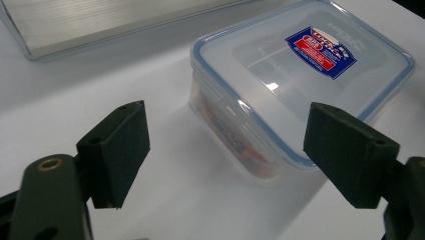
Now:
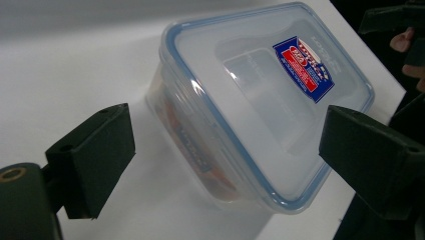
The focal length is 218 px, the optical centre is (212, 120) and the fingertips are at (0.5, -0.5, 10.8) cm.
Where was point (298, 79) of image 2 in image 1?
[312, 62]
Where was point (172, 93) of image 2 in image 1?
[204, 89]
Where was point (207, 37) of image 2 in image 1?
[226, 44]
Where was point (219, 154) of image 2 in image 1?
[244, 129]
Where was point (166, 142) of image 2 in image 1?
[208, 134]
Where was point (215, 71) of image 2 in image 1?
[233, 67]
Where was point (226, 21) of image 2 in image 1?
[241, 29]
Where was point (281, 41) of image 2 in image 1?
[293, 33]
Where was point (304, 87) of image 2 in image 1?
[319, 67]
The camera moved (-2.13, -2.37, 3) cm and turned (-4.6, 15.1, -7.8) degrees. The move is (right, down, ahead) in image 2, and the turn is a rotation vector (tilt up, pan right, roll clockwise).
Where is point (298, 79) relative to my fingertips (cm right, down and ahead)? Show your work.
Same point in image 1: (312, 62)
Lens distortion: small
Without the rotation = (312, 62) rotated by (4.6, -15.1, 7.8) degrees = (258, 58)
Parallax in x = 258 − 298 = -40 px
Pixels from centre = 258 − 212 = 46 px
Depth = (focal length × move right − pixels from centre × move ahead) / parallax = (218 × (-2.13) − 46 × 3) / (-40) = (-464.34 − 138) / (-40) = -602.34 / (-40) = 15.1 cm
Right of the camera = (x − centre x) × depth / focal length = (298 − 212) × 15.1 / 218 = 6.0 cm
Down from the camera = (y − centre y) × depth / focal length = (79 − 120) × 15.1 / 218 = -2.8 cm
From the fingertips = (right, down, depth) − fingertips = (6.0, -2.8, 15.1) − (0.5, -0.5, 10.8) = (5.5, -2.3, 4.3) cm
Would the fingertips close on that exact spot? no
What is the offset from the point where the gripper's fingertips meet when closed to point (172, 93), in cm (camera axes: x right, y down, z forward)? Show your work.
Same point in image 1: (204, 89)
Lens distortion: small
Without the rotation = (204, 89) rotated by (4.6, -15.1, 7.8) degrees = (150, 64)
Parallax in y = 64 − 93 = -29 px
Pixels from centre = 64 − 120 = -56 px
Depth = (focal length × move down − pixels from centre × move ahead) / parallax = (218 × (-2.37) − (-56) × 3) / (-29) = (-516.66 − (-168)) / (-29) = -348.66 / (-29) = 12.0 cm
Right of the camera = (x − centre x) × depth / focal length = (172 − 212) × 12.0 / 218 = -2.2 cm
Down from the camera = (y − centre y) × depth / focal length = (93 − 120) × 12.0 / 218 = -1.5 cm
From the fingertips = (right, down, depth) − fingertips = (-2.2, -1.5, 12.0) − (0.5, -0.5, 10.8) = (-2.7, -1.0, 1.2) cm
Would the fingertips close on that exact spot? maybe
